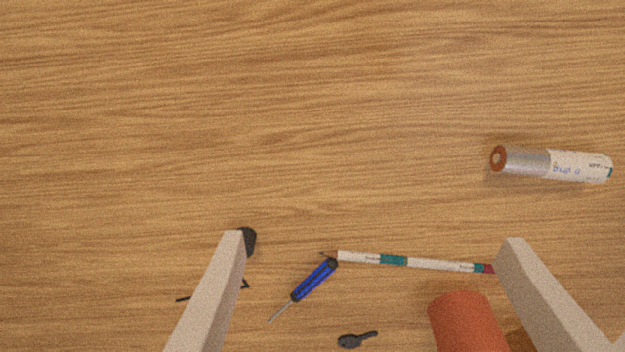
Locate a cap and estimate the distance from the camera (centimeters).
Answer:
(249, 240), 25.0 centimeters

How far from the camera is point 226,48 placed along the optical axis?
179 millimetres

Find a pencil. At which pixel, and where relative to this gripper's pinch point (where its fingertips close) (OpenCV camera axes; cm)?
[410, 261], offset (5.5, 3.9, 13.6)

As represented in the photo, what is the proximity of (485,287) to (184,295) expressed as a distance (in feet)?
0.894

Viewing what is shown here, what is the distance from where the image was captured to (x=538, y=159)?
7.80 inches

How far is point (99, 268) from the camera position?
11.53 inches

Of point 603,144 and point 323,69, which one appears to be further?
point 603,144

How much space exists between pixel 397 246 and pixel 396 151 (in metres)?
0.091

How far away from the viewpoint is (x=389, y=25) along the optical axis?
0.171 m

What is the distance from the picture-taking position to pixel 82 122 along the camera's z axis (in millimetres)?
207

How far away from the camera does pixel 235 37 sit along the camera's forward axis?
6.90 inches

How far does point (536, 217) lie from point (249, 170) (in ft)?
0.686

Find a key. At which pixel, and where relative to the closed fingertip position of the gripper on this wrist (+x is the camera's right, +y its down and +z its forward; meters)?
[354, 339], offset (0.021, 0.140, 0.217)

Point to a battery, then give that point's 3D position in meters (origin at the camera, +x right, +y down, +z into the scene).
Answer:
[550, 163], at (0.139, -0.007, 0.199)

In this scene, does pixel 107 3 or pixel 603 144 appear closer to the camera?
pixel 107 3

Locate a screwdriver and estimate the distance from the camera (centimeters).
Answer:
[310,284], 28.4 centimeters

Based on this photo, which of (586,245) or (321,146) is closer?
(321,146)

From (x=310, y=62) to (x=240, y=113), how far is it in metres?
0.052

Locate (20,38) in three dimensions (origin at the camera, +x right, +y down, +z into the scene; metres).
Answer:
(-0.152, -0.072, 0.178)

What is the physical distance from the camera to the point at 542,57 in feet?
0.586

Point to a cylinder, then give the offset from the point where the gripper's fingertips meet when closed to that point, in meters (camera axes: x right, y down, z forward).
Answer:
(465, 324), offset (0.102, 0.092, 0.143)

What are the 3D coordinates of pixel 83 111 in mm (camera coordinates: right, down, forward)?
(-137, -38, 203)

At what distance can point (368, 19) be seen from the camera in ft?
0.554
